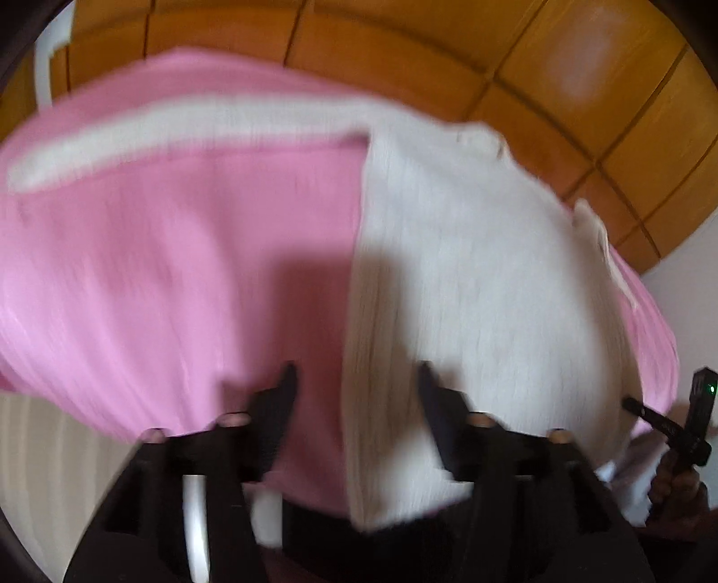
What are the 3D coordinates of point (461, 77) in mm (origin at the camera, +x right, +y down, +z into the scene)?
(202, -440, 385)

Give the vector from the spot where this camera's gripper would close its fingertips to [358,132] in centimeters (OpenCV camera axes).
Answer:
(-0.1, -19.8, 10.3)

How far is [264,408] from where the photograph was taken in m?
0.079

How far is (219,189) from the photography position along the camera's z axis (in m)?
0.178

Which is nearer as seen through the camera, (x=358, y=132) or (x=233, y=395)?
(x=233, y=395)

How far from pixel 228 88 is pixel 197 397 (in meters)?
0.428

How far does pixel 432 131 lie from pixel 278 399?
413mm

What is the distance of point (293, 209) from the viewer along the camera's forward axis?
0.603ft

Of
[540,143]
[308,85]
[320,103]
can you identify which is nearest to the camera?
[320,103]

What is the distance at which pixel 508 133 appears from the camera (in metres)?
0.468

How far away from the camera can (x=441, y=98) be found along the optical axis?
0.436 metres

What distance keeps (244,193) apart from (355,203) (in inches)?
3.32

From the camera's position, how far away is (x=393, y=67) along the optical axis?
39.2 cm

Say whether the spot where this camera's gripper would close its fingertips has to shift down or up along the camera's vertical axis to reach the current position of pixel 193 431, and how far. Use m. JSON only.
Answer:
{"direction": "down", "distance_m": 0.024}

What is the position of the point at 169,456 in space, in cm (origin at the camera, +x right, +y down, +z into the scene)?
(-5.2, 4.3, 5.4)

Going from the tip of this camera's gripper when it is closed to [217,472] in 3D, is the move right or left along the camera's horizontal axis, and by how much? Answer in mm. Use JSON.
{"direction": "left", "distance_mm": 34}

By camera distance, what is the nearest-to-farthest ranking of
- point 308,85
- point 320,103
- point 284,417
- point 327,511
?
1. point 284,417
2. point 327,511
3. point 320,103
4. point 308,85

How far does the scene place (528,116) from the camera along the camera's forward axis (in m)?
0.418

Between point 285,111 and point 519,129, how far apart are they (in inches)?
20.15

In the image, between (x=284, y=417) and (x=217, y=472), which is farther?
(x=284, y=417)

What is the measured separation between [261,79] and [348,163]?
32.5 centimetres

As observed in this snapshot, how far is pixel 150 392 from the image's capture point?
96 millimetres

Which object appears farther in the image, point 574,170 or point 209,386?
point 574,170

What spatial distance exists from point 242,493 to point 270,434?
0.026 metres

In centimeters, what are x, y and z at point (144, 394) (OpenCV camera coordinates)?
(-10.0, 4.4, 9.4)

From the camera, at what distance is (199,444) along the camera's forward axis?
0.197 ft

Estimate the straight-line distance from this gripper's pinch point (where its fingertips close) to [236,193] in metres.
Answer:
0.156
